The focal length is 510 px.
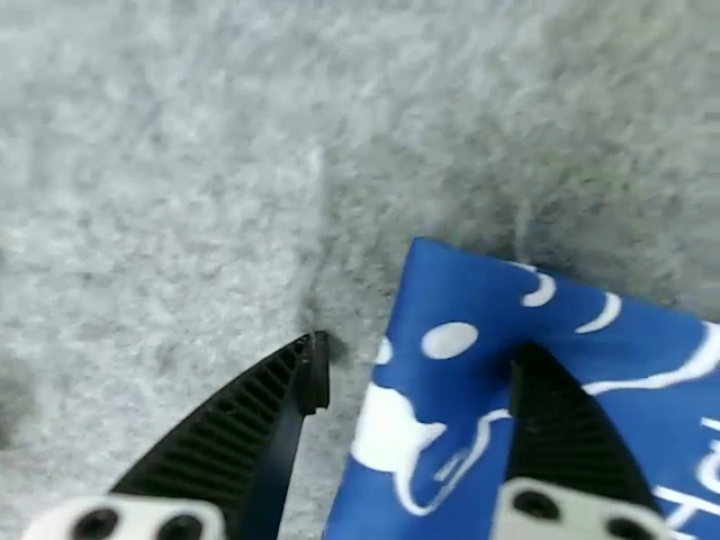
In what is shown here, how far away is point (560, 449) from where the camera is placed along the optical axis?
0.087 meters

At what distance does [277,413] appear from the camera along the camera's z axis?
10.1 centimetres

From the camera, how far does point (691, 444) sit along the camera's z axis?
0.119m

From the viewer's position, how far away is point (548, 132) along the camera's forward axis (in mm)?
97

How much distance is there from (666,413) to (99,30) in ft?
0.469

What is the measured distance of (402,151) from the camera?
0.331 feet

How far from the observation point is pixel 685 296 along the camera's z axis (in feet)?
0.366

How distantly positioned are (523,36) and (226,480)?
9.1 cm

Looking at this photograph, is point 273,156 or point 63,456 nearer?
point 273,156

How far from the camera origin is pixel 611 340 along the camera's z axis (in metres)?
0.113

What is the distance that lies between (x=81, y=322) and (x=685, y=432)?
0.143m

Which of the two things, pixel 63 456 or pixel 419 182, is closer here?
pixel 419 182

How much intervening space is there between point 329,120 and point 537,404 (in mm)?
67

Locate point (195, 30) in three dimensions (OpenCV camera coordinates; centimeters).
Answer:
(-2.7, -4.2, 9.2)

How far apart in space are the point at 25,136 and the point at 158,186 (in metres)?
0.027

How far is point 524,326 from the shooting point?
11.1 centimetres

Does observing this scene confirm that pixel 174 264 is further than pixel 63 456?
No

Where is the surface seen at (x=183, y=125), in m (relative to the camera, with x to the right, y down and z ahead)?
(-0.032, -0.027, 0.100)

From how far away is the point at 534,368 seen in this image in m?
0.108

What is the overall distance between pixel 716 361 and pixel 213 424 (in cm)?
10.7

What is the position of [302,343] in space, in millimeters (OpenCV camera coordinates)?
(-11, 19, 120)
